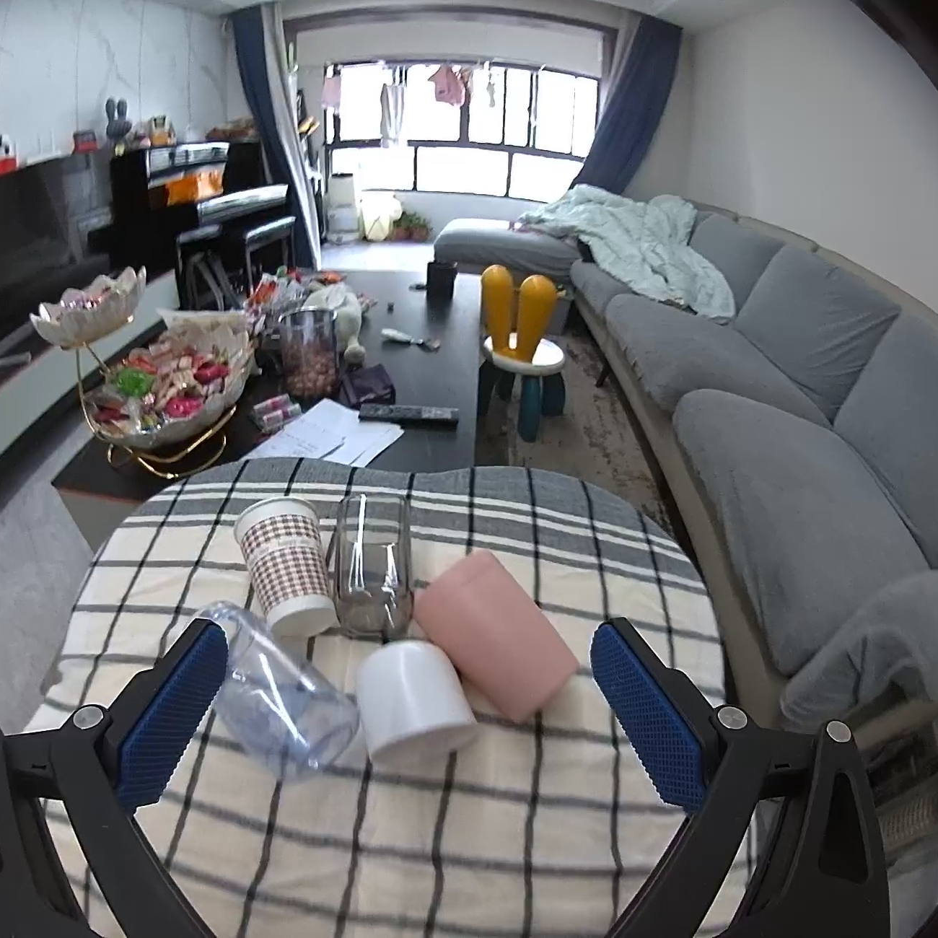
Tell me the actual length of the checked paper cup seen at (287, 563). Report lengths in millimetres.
~108 millimetres.

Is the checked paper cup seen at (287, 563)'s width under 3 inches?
Yes.

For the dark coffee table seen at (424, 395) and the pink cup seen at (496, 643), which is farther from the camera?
The dark coffee table.

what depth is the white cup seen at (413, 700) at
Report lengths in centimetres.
~22.8 centimetres.

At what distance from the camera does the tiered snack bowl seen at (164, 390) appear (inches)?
~23.4 inches.

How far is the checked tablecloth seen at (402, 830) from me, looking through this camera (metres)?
~0.219 metres.

